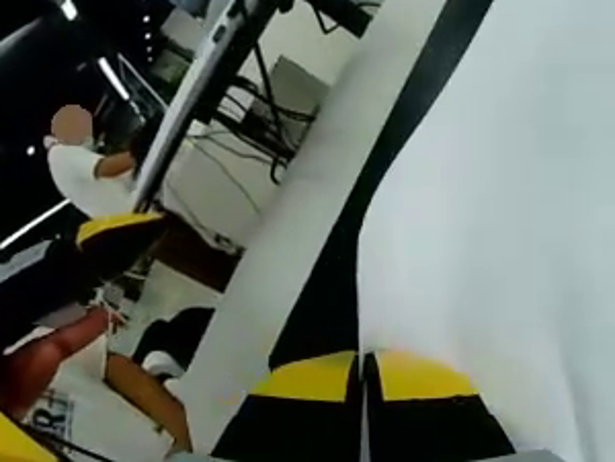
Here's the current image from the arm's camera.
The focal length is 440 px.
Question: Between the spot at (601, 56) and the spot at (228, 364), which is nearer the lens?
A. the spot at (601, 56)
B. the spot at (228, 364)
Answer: A. the spot at (601, 56)

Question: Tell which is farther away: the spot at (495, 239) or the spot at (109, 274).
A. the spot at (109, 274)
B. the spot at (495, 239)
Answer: A. the spot at (109, 274)

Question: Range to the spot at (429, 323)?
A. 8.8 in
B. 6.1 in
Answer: B. 6.1 in

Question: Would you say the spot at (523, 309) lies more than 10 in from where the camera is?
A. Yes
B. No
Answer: B. No

